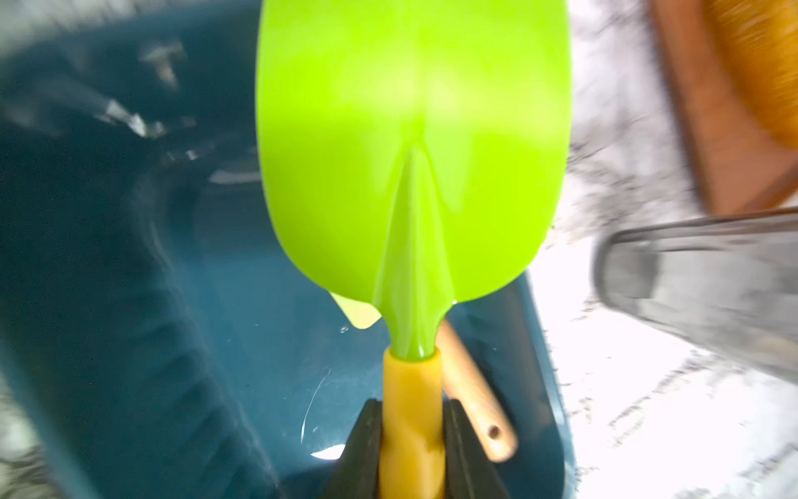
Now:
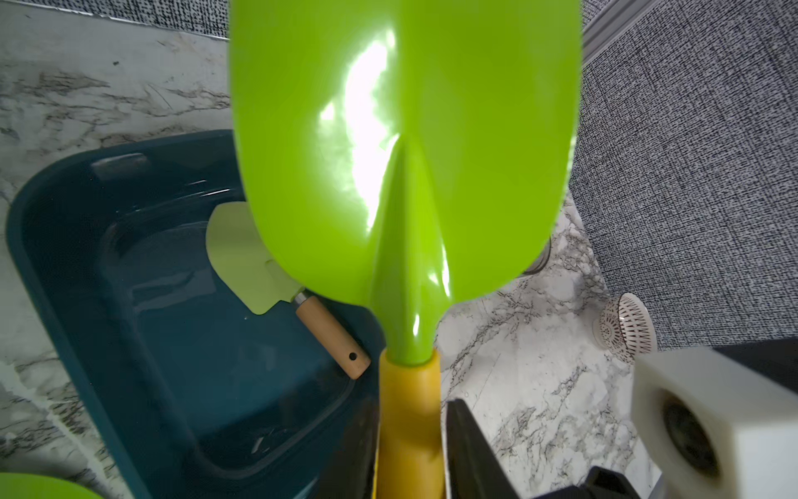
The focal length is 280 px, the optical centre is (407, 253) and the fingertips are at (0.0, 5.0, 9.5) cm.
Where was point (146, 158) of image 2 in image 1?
[180, 52]
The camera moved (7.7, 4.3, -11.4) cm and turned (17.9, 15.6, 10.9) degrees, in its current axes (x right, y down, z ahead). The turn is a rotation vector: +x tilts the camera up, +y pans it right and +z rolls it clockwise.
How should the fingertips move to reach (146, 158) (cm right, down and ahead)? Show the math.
In image 1: (180, 52)
Lens distortion: small
Corrected for the turn = (180, 52) rotated by (-17.9, -15.6, -10.9) degrees = (36, 180)
Parallax in x = 36 - 146 = -110 px
Pixels from centre = 36 - 407 = -371 px
Depth = (focal length · move right - pixels from centre · move ahead) / parallax = (280 · 7.7 - (-371) · (-11.4)) / (-110) = (2156 - 4229.4) / (-110) = -2073.4 / (-110) = 18.8 cm
Right of the camera ≈ -17.6 cm
Down from the camera ≈ -6.0 cm
Offset = (right, down, depth) - fingertips = (-17.6, -6.0, 18.8) - (0.0, 5.0, 9.5) = (-17.6, -11.0, 9.3) cm
Between the fingers? no
